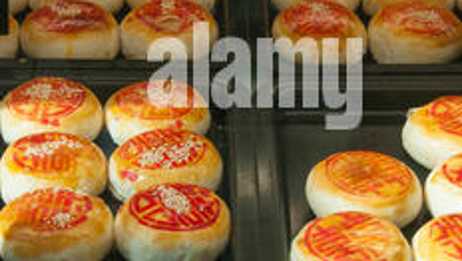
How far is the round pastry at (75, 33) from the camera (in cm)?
219.4
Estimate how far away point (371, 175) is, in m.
1.854
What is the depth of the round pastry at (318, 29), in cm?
223.2
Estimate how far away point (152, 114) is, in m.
2.018
